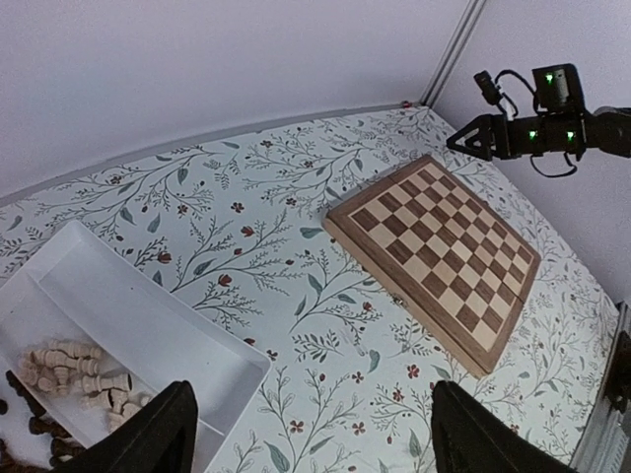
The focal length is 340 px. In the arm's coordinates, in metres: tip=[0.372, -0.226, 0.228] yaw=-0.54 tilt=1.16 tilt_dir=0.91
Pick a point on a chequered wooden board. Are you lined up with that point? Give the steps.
Chequered wooden board: at (430, 240)
Spot straight below the gripper: (247, 442)
Offset right in the image: about 0.220 m
Offset up in the image: about 0.255 m
Image right, in the arm's axes = (cos(yaw), sin(yaw)) = (cos(-0.54), sin(-0.54)) = (0.858, -0.514)
Image up, in the arm's axes = (-sin(yaw), cos(yaw)) = (0.514, 0.858)
Move = offset right * image right + offset up * image up = 0.220 * (0.858, -0.514) + 0.255 * (0.514, 0.858) = (0.320, 0.106) m
New position = tip + move = (0.372, -0.226) + (0.320, 0.106) = (0.692, -0.120) m
Length of the move = sqrt(0.320^2 + 0.106^2) = 0.337 m
Lined up (within 0.02 m)? 0.337 >= 0.02, so no
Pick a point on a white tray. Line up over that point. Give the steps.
White tray: at (77, 291)
Spot straight below the gripper: (247, 442)
Offset right in the image: about -0.200 m
Offset up in the image: about 0.120 m
Image right, in the arm's axes = (cos(yaw), sin(yaw)) = (cos(-0.54), sin(-0.54)) = (0.858, -0.514)
Image up, in the arm's axes = (-sin(yaw), cos(yaw)) = (0.514, 0.858)
Move = offset right * image right + offset up * image up = -0.200 * (0.858, -0.514) + 0.120 * (0.514, 0.858) = (-0.110, 0.206) m
New position = tip + move = (0.372, -0.226) + (-0.110, 0.206) = (0.262, -0.020) m
Length of the move = sqrt((-0.110)^2 + 0.206^2) = 0.234 m
Lined up to begin with (within 0.02 m)? 0.234 >= 0.02, so no
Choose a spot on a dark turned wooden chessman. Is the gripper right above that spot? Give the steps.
Dark turned wooden chessman: at (60, 448)
Spot straight below the gripper: (247, 442)
Offset right in the image: about -0.169 m
Offset up in the image: about -0.042 m
Image right, in the arm's axes = (cos(yaw), sin(yaw)) = (cos(-0.54), sin(-0.54)) = (0.858, -0.514)
Image up, in the arm's axes = (-sin(yaw), cos(yaw)) = (0.514, 0.858)
Move = offset right * image right + offset up * image up = -0.169 * (0.858, -0.514) + (-0.042) * (0.514, 0.858) = (-0.167, 0.051) m
New position = tip + move = (0.372, -0.226) + (-0.167, 0.051) = (0.205, -0.175) m
Length of the move = sqrt((-0.167)^2 + 0.051^2) = 0.175 m
Lined up (within 0.02 m)? 0.175 >= 0.02, so no
